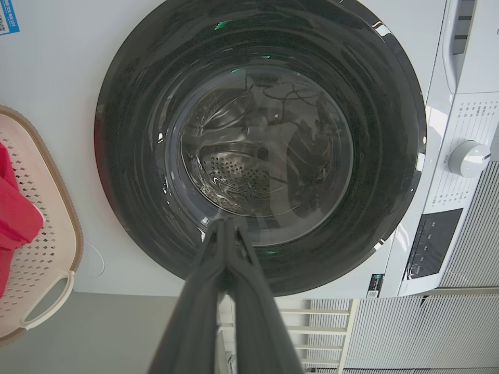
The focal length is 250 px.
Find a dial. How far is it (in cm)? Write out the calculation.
Position in the image: (470, 156)
Edge pixels: (462, 176), (476, 142)
Apparent size = √((476 − 462)² + (176 − 142)²) = 37 px
Physical size ≈ 4.9 cm
Distance = focal length × physical size ÷ apparent size = 250 × 4.9 ÷ 37 = 33.1 cm
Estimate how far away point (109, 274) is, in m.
0.50
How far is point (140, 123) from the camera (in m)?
0.34
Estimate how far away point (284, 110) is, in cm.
35.5
